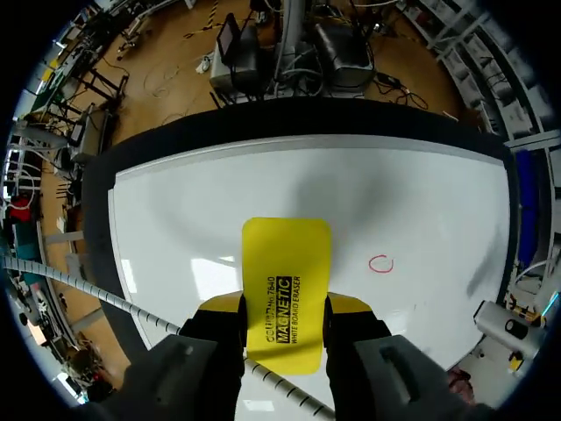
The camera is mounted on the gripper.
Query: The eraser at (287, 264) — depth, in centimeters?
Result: 9.0 cm.
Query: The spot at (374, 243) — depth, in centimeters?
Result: 19.9 cm.
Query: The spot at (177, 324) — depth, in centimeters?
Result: 19.6 cm.
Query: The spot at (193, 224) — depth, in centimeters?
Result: 19.4 cm.
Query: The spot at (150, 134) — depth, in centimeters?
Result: 19.4 cm.
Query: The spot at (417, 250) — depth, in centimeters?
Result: 20.0 cm.
